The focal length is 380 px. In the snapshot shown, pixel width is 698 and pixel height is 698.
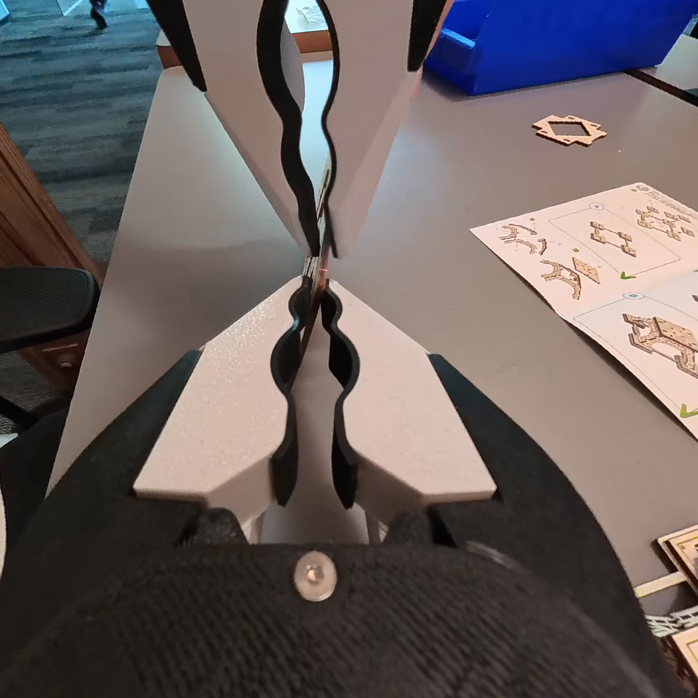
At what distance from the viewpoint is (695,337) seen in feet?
0.70

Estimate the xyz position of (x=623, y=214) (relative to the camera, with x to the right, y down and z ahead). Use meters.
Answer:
(0.202, -0.102, 0.292)

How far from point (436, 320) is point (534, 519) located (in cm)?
17.0

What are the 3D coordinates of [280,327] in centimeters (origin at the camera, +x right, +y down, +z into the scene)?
(-1.9, -0.6, 10.1)

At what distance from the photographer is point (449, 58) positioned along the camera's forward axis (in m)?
0.42

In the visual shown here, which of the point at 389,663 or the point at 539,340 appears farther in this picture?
the point at 539,340

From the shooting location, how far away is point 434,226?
281mm

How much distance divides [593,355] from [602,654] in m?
0.20

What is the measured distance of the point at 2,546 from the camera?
8.27 inches

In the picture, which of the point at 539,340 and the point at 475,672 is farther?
the point at 539,340

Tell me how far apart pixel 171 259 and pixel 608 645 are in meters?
0.27

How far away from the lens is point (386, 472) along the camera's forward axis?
70 mm

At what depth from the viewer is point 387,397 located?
85mm

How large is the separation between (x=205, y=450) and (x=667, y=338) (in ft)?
0.80

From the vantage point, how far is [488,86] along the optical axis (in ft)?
1.37

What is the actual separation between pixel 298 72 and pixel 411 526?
15.6cm

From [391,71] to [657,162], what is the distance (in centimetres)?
36.3

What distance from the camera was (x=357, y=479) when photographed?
0.244ft

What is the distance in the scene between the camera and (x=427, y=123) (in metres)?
0.38

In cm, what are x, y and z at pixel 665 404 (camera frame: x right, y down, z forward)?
(14.9, 2.4, 19.9)
